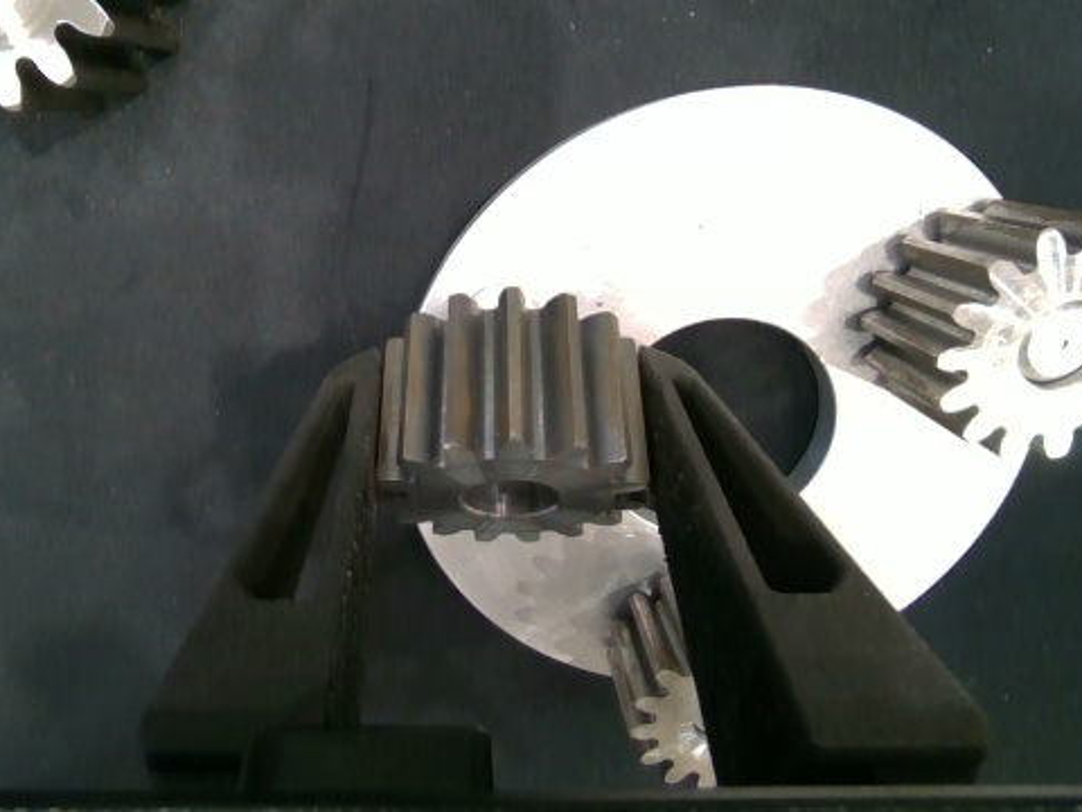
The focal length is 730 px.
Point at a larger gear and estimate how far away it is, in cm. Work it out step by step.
Location: (1006, 325)
Opposite edges: (1005, 201), (1005, 454)
Apparent span = 454 - 201 = 253 px
True span ~ 4.7 cm
Distance = focal length * true span / apparent span = 730 * 4.7 / 253 = 13.6 cm
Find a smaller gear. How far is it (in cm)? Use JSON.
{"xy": [657, 689], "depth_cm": 15.0}
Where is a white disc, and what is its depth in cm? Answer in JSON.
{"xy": [715, 210], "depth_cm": 14.0}
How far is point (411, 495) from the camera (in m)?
0.110
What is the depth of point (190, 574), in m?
0.183
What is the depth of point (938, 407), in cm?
13.4
